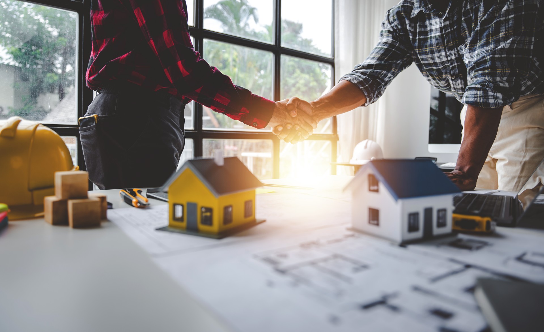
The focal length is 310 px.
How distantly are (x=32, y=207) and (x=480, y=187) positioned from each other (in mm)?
1586

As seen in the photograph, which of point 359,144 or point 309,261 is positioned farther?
point 359,144

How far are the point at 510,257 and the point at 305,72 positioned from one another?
2.71 m

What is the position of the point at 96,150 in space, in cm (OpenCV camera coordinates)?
(-60, -5, 108)

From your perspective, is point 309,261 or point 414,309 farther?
point 309,261

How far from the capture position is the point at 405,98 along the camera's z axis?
101 inches

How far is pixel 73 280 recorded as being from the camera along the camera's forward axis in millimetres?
287

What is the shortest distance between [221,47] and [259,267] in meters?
2.32

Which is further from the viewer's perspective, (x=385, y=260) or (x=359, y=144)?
(x=359, y=144)

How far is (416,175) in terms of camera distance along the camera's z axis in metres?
0.38

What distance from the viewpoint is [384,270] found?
29cm

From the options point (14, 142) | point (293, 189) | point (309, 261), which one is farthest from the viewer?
point (293, 189)

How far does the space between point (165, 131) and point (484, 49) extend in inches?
42.1

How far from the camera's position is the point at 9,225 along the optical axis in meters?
0.46

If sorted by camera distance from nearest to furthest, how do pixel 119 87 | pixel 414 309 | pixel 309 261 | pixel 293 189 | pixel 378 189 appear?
1. pixel 414 309
2. pixel 309 261
3. pixel 378 189
4. pixel 293 189
5. pixel 119 87

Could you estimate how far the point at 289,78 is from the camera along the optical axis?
2770 mm

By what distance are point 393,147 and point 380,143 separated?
0.12 m

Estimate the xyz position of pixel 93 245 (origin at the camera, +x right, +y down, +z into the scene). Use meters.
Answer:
(-0.21, 0.10, 0.38)

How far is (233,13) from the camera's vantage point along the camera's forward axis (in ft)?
7.91

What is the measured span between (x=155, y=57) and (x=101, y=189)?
0.49m

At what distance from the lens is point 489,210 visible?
0.52 metres

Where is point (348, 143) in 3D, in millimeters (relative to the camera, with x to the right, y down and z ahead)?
(674, -202, 2756)

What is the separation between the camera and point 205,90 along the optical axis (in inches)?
40.8
